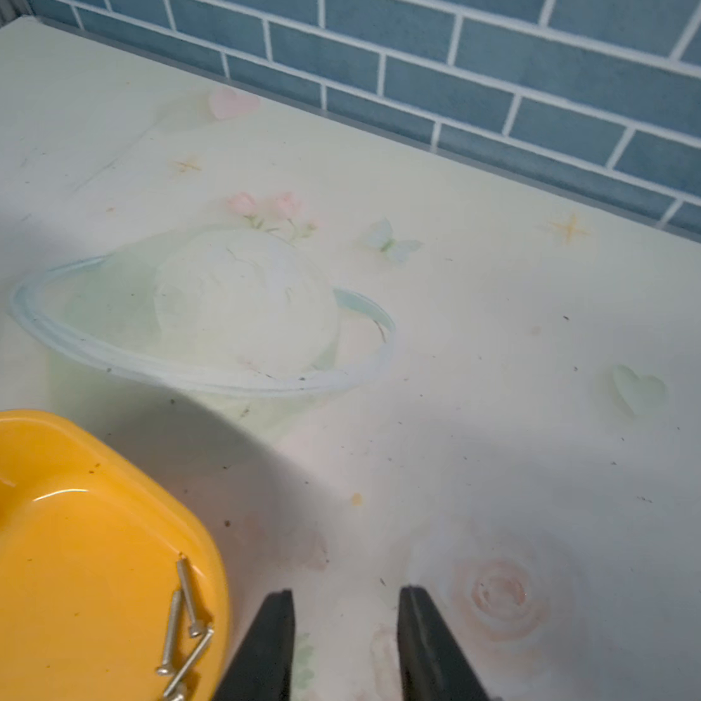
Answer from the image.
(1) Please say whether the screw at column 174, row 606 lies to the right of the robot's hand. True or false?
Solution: false
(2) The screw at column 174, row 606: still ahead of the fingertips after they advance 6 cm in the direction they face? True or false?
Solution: true
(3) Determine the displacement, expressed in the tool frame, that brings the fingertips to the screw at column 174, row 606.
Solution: 8.2 cm to the left; 11.1 cm down; 7.8 cm forward
